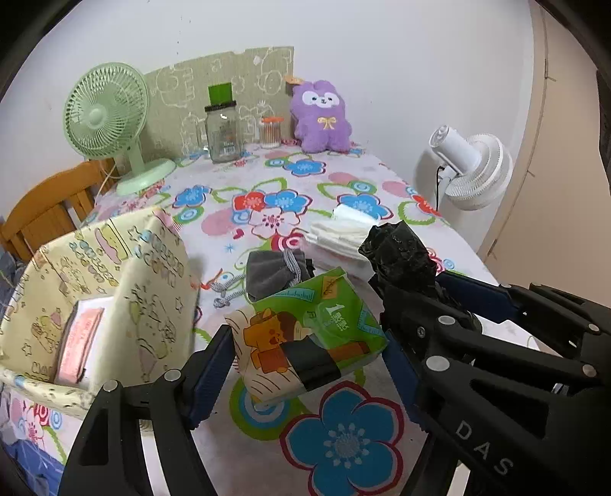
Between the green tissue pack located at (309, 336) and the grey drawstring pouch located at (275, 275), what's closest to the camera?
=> The green tissue pack is the nearer one.
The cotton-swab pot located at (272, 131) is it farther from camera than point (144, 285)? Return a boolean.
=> true
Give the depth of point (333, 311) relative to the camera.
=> The depth is 118 millimeters.
